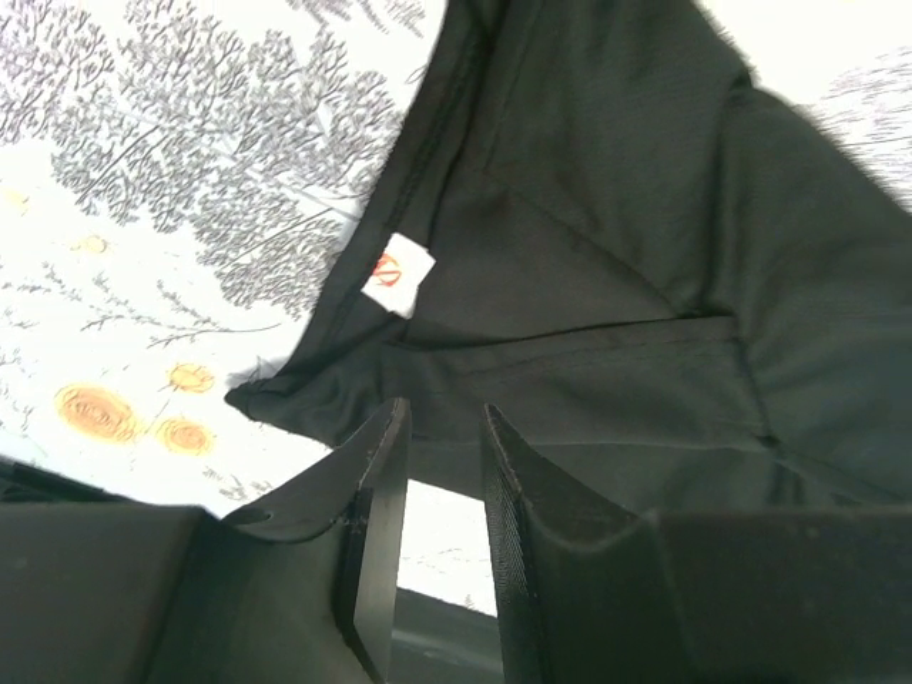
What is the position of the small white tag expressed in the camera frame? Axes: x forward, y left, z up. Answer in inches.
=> [8.1, 0.6, 1.2]
